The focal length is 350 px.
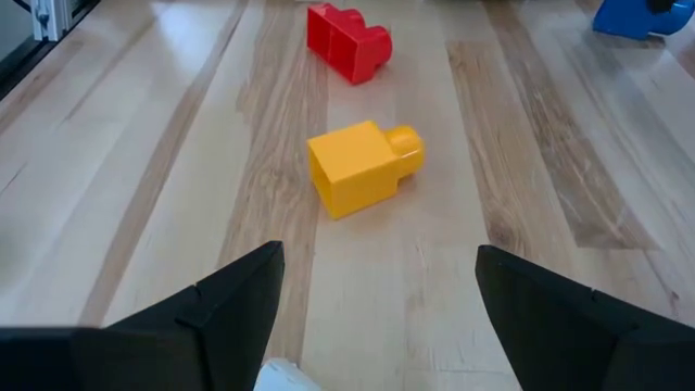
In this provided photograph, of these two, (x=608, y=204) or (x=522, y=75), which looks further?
(x=522, y=75)

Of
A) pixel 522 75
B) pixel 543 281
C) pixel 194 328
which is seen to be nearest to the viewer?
pixel 194 328

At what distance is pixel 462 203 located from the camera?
0.628 feet

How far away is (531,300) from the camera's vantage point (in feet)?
0.26

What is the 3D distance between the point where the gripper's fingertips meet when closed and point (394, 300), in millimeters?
59

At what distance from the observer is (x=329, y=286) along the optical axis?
16.4 cm

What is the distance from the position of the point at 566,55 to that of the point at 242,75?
0.25m

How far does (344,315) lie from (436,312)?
0.04 m

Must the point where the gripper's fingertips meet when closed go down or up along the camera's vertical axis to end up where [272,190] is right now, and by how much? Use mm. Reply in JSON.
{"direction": "up", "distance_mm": 22}

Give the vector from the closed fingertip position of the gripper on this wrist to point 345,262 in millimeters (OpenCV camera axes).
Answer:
(-12, 13, 62)

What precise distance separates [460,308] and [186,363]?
129 millimetres

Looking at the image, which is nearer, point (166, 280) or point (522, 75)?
point (166, 280)

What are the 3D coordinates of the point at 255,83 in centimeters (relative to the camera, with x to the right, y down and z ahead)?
(-6.7, -8.2, 25.6)

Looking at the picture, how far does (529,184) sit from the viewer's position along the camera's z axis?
0.655 ft

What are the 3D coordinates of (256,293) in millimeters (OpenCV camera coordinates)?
(-22, 23, 84)

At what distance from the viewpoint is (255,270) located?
0.08 metres

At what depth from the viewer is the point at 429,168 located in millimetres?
207

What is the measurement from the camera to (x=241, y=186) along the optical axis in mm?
199

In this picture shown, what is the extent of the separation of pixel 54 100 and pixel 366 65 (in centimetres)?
21.9

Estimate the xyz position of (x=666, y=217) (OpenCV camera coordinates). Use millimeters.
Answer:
(167, 11, 186)

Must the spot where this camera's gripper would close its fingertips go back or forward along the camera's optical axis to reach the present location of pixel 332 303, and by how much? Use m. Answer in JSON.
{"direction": "forward", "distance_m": 0.050}

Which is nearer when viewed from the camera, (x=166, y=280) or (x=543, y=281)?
(x=543, y=281)

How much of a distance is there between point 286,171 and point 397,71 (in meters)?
0.12

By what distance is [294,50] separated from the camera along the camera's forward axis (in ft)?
0.92

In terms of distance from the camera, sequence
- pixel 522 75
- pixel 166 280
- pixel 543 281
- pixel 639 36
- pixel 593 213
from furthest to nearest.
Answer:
pixel 639 36, pixel 522 75, pixel 593 213, pixel 166 280, pixel 543 281

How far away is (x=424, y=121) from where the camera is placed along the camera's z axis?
231 millimetres

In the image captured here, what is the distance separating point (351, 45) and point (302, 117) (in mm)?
58
